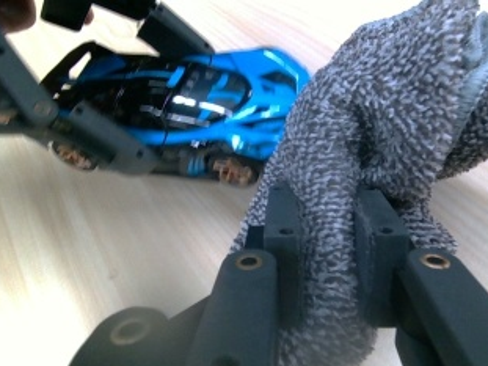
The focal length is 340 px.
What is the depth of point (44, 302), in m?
0.182
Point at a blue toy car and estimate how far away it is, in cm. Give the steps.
Location: (203, 106)
Edge pixels: (173, 173), (176, 60)
Apparent size = √((176 - 173)² + (173 - 60)²) = 113 px
Actual size ≈ 5.4 cm
Distance from the camera = focal length × actual size / apparent size = 340 × 5.4 / 113 = 16.2 cm
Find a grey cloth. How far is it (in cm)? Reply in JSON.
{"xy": [422, 98], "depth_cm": 8.0}
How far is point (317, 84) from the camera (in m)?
0.096
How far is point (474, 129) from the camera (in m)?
0.089
